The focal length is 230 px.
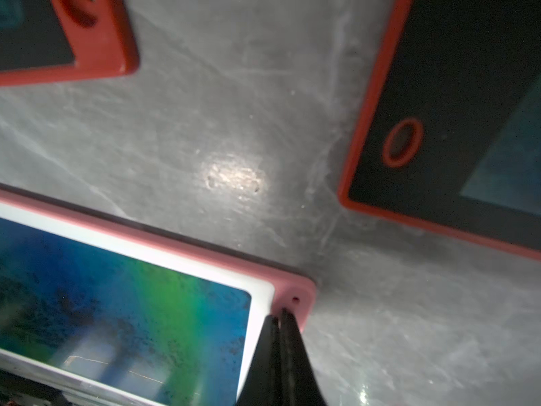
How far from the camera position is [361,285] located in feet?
0.290

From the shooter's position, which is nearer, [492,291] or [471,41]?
[471,41]

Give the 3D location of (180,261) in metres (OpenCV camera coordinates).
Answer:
(-0.038, 0.023, 0.095)

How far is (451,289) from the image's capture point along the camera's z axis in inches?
3.22

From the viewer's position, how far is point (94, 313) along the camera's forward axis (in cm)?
13.2

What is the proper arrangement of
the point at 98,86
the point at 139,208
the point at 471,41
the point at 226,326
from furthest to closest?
the point at 226,326
the point at 139,208
the point at 98,86
the point at 471,41

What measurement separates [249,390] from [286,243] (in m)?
0.042

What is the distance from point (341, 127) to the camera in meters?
0.061

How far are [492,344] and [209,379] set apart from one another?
0.485 feet

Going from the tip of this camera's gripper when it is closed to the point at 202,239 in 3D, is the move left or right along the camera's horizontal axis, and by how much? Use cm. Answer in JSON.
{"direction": "left", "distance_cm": 2.6}

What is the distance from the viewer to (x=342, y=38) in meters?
0.051

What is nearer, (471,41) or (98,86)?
(471,41)

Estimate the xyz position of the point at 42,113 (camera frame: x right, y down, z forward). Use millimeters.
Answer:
(-76, -28, 74)

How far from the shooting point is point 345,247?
0.081 metres

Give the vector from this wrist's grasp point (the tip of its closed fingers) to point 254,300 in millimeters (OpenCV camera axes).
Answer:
(-6, -10, 3)

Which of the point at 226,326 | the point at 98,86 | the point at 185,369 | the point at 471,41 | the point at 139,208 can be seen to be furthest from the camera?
the point at 185,369

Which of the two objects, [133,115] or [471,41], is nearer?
[471,41]

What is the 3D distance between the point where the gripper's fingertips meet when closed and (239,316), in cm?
1.7

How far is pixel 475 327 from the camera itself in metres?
0.089

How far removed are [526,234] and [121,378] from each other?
24.9 centimetres

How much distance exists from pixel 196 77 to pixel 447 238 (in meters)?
0.087

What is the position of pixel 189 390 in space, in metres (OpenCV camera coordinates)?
(-0.058, 0.125, 0.163)

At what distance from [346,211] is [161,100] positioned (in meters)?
0.064

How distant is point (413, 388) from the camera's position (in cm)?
11.7

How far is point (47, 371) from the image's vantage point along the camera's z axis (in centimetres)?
20.7

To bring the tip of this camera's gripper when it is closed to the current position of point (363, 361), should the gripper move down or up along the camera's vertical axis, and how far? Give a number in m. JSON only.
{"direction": "down", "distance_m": 0.023}

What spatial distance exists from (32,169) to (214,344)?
0.366 ft
